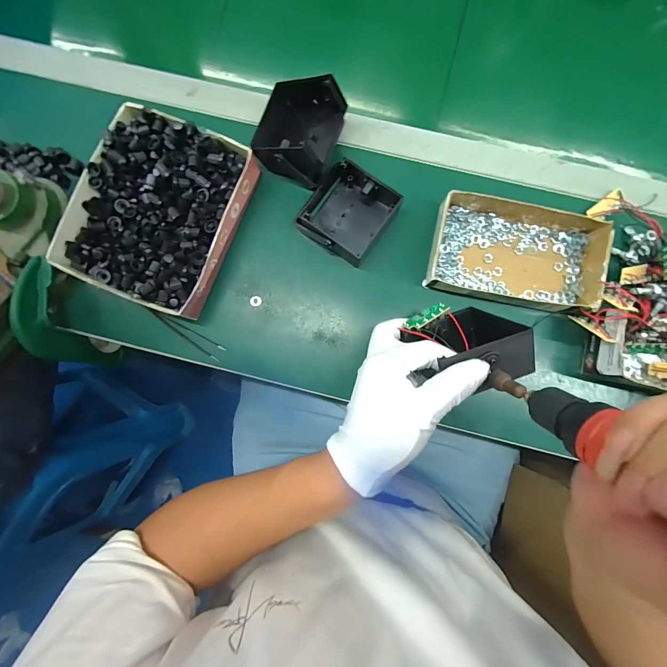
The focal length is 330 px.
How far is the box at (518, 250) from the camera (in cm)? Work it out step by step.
Opposite edges: (434, 236), (607, 271)
Actual size: about 20.0 cm
Size in pixels = sqrt((607 - 434)^2 + (271 - 236)^2) = 177 px
Depth = focal length * actual size / size in pixels = 330 * 20.0 / 177 = 37.3 cm
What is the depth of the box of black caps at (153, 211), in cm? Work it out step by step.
Opposite edges: (195, 125), (120, 296)
Actual size: about 21.3 cm
Size in pixels = sqrt((195 - 120)^2 + (296 - 125)^2) = 187 px
Depth = focal length * actual size / size in pixels = 330 * 21.3 / 187 = 37.6 cm
